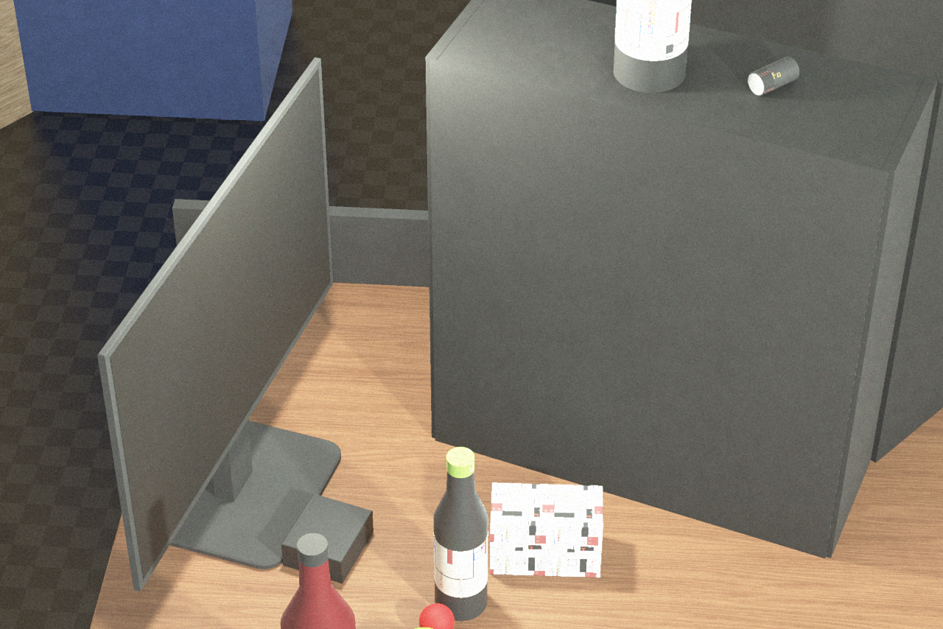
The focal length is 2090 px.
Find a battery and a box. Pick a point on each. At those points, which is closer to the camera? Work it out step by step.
Battery: pixel (773, 76), depth ≈ 215.9 cm
Box: pixel (338, 529), depth ≈ 241.9 cm
Compare the depths: 215.9 < 241.9
Closer: battery
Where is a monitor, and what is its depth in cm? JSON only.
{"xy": [226, 358], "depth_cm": 233.5}
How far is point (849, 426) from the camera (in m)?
2.300
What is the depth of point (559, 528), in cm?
236.3
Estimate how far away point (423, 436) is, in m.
2.592
